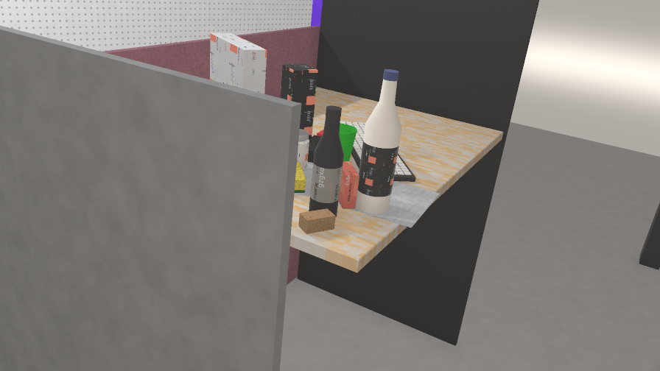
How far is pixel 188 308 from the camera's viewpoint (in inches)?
33.45

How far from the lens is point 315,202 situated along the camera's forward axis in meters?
1.12

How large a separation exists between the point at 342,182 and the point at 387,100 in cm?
20.5

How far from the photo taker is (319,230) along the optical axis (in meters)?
1.09

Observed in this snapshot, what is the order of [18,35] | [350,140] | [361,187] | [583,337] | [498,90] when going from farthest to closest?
[583,337] > [498,90] > [350,140] > [361,187] > [18,35]

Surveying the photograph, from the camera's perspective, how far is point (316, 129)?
169.1 centimetres

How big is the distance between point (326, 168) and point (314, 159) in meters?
0.03

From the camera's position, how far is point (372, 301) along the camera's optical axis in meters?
2.37

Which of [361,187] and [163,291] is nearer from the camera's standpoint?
[163,291]

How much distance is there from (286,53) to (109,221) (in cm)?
123.1

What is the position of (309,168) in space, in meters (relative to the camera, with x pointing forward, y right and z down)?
(1.390, -0.053, -0.044)

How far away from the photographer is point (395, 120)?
1.12 meters

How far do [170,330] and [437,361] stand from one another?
147.7 cm

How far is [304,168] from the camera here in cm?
136.0

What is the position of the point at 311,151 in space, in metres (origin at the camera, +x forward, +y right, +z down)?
(1.417, -0.048, -0.088)

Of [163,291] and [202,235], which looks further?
[163,291]

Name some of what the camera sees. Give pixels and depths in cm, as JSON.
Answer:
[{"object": "box", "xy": [317, 221], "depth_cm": 107.4}, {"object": "bottle", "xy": [380, 150], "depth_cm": 113.0}]

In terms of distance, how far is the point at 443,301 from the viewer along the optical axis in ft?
7.20
